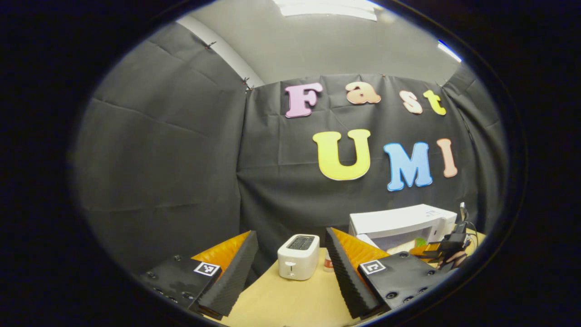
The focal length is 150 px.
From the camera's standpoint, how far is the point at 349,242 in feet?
0.351

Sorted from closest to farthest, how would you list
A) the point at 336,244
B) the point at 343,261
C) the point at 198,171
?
the point at 343,261 < the point at 336,244 < the point at 198,171

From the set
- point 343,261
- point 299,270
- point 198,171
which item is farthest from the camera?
point 198,171

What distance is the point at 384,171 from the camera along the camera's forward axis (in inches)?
28.40

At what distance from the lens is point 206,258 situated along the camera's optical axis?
74 mm

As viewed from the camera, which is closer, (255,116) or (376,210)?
(376,210)

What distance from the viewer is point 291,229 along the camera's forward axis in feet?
2.592

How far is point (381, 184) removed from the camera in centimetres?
71.5

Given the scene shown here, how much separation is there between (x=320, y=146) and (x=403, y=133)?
0.593 meters

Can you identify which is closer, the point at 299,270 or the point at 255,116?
the point at 299,270

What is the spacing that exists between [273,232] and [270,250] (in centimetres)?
16.6

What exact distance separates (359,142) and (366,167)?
17.4 centimetres

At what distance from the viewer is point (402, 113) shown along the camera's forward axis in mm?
749

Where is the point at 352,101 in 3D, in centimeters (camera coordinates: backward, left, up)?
(-88.3, -44.8, 52.7)

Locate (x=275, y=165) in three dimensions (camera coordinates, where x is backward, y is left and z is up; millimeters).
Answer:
(-866, 90, 0)

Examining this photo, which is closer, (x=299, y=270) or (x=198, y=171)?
(x=299, y=270)

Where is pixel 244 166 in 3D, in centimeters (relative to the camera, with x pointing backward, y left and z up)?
(-90.1, 29.6, -0.3)

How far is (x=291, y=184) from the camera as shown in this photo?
2.699 ft

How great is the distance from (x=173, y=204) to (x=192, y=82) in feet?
2.479

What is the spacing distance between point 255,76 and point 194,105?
6.757 feet

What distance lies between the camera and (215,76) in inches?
29.05

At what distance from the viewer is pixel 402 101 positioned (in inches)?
29.86

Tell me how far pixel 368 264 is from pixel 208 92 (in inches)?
41.02
